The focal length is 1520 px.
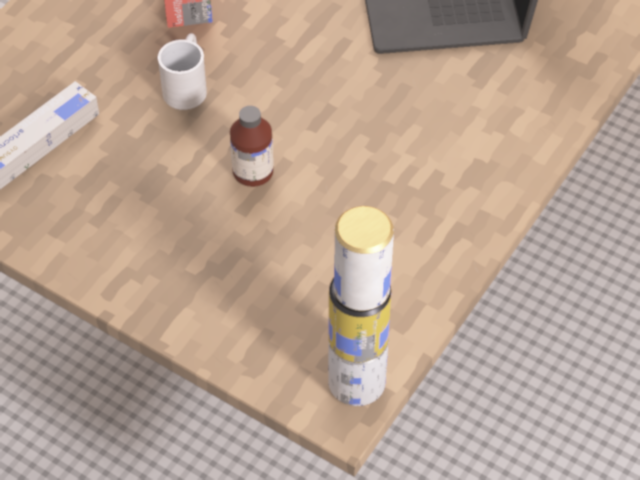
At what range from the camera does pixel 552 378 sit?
267.9 cm

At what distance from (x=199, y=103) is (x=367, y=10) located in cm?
31.1

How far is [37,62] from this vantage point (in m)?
2.30

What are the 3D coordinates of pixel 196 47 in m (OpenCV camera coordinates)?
(-0.180, -0.280, 2.218)

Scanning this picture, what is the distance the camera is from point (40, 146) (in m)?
2.18

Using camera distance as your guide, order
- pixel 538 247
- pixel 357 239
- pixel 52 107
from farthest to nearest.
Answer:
pixel 538 247 → pixel 52 107 → pixel 357 239

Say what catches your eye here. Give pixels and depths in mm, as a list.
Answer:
- bottle [251,148]: 2095 mm
- mug [182,73]: 2186 mm

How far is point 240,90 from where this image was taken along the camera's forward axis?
7.451ft

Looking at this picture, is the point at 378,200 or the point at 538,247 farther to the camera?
the point at 538,247

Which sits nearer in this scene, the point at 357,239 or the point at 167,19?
the point at 357,239

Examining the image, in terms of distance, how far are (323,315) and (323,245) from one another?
0.12 m

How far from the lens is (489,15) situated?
2.35 m

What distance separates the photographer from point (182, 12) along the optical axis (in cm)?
232.5

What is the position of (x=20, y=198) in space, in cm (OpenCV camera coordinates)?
(-42.3, -5.9, 215.1)

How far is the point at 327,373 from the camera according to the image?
1.98m

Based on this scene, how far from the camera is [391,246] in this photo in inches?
67.13

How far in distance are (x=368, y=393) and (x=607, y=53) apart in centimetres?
72.1

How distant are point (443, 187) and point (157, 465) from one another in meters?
0.76
